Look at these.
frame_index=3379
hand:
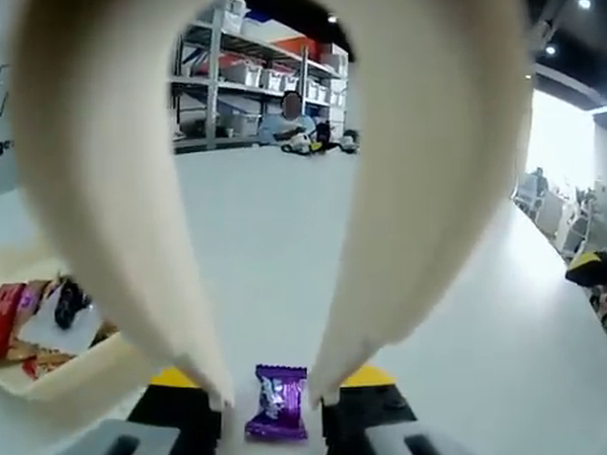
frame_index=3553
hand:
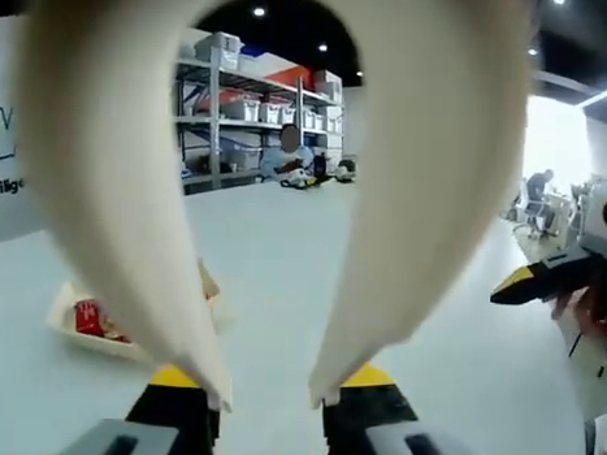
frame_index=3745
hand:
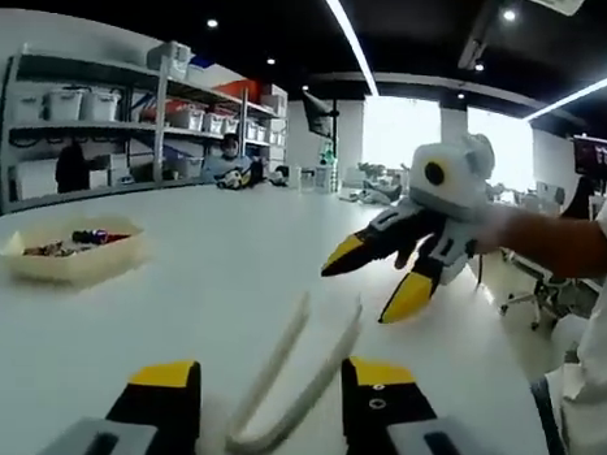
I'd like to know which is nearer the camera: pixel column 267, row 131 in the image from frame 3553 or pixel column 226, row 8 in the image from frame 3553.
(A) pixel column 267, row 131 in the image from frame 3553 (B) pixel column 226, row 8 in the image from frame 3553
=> (B)
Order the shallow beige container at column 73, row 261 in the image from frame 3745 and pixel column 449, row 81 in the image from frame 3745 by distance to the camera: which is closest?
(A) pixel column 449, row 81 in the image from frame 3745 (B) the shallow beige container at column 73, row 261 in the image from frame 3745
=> (B)
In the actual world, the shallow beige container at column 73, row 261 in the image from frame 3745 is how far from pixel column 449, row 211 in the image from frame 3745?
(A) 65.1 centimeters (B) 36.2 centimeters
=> (B)
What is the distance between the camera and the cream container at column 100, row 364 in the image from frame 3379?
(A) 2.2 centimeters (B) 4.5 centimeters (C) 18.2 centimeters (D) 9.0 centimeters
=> (D)
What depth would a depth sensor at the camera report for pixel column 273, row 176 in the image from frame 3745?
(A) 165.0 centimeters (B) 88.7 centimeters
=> (A)
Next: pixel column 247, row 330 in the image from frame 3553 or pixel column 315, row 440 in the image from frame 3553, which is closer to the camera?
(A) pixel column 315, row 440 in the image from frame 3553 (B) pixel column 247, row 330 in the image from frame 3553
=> (A)
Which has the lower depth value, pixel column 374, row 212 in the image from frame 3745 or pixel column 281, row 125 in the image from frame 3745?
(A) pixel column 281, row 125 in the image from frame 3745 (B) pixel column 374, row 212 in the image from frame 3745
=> (B)
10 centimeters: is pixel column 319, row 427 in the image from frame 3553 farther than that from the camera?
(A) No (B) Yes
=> (B)
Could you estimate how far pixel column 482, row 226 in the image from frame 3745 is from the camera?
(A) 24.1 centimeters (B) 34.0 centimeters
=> (A)
